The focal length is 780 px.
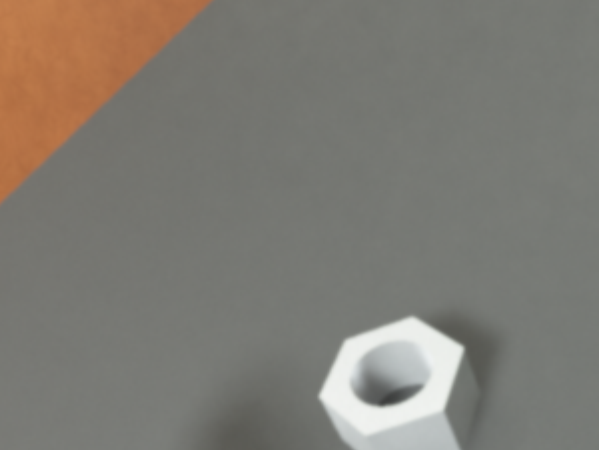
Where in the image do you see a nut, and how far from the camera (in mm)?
(414, 423), 143 mm

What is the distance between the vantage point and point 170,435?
18.3 centimetres

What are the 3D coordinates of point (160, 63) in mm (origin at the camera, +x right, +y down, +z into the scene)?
(-71, -83, 397)

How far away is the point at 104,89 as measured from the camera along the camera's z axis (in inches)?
30.11

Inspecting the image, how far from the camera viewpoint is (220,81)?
0.35 m

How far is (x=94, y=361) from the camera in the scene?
216 mm

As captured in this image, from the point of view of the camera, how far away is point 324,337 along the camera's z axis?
7.46 inches

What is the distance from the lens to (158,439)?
18.3cm

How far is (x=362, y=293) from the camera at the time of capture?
19.7 cm

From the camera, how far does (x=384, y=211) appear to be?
0.22 m

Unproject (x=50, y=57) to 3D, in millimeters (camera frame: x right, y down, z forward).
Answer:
(-229, -155, 710)
